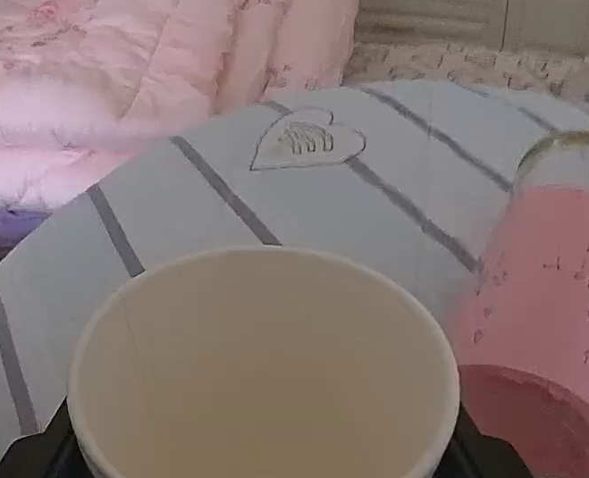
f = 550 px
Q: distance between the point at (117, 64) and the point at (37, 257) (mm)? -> approx. 651 mm
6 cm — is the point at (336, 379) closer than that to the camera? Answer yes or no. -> no
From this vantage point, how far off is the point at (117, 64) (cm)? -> approx. 81.9 cm
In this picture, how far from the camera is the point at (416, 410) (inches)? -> approx. 4.1 in
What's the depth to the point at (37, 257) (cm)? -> approx. 25.6 cm
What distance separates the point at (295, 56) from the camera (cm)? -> approx. 95.5 cm
